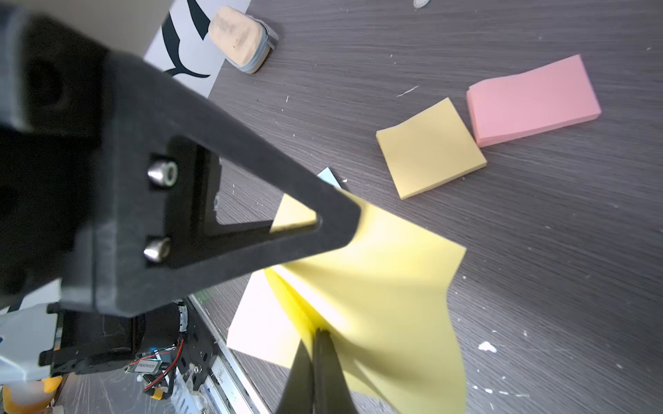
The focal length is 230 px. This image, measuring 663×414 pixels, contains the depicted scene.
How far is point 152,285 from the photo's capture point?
2.67 inches

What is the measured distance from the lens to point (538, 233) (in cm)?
17.8

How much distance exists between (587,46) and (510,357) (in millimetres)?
237

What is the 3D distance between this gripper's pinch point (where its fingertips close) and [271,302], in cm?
2.5

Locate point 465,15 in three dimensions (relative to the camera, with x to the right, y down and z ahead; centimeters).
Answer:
(15.5, -19.1, 24.5)

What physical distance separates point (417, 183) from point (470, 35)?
157 mm

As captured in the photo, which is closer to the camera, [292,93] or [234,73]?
[292,93]

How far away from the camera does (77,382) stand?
0.527 m

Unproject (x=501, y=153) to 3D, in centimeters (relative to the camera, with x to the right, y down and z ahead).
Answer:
(15.9, -4.5, 20.2)

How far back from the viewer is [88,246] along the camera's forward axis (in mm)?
61

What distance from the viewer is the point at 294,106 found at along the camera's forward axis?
0.355 metres

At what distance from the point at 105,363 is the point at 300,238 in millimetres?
343

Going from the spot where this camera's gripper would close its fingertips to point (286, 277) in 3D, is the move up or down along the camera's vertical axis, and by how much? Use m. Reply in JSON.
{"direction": "up", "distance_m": 0.025}

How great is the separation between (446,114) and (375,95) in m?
0.090

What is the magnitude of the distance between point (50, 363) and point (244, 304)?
29.5 centimetres

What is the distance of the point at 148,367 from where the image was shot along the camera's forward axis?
33.2cm

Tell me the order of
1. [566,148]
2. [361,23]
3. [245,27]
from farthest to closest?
[245,27], [361,23], [566,148]

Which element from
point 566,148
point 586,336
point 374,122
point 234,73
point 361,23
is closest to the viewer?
point 586,336

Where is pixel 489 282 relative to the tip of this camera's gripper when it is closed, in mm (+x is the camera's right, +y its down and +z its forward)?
(137, 4, 92)

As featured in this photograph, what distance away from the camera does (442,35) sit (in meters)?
0.254

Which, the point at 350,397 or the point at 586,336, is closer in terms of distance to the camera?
the point at 350,397

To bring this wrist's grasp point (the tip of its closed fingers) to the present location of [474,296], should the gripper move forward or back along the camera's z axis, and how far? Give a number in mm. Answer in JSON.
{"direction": "forward", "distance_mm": 95}

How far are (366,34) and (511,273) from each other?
308 mm

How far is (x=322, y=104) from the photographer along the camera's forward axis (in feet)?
1.071

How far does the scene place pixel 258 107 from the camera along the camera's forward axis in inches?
15.85

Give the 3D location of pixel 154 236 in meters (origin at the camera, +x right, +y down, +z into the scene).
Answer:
(-0.047, 0.007, 0.066)

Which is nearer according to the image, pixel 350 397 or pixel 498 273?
pixel 350 397
